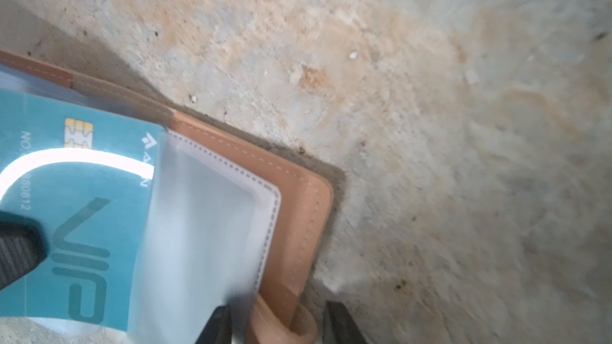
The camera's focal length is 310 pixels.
Q1. Are the jaws located left of the teal card near (76, 211) in this frame?
A1. no

Q2. Horizontal direction for moving the card holder near (310, 203) to the teal card near (76, 211)? (left/right)
A2. left

